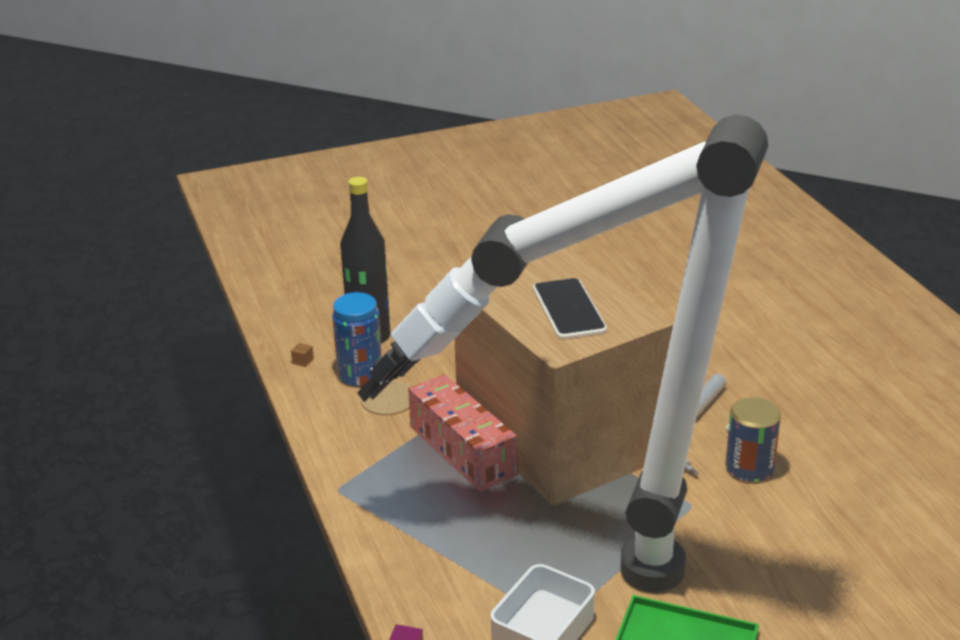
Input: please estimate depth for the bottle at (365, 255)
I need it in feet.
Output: 7.6 ft
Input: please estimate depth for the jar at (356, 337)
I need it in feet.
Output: 7.4 ft
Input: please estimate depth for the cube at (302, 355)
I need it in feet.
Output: 7.7 ft
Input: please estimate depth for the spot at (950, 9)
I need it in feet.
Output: 13.4 ft
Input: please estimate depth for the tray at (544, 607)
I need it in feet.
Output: 6.1 ft
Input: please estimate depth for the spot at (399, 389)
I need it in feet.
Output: 7.6 ft
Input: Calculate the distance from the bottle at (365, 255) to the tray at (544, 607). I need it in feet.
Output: 2.4 ft
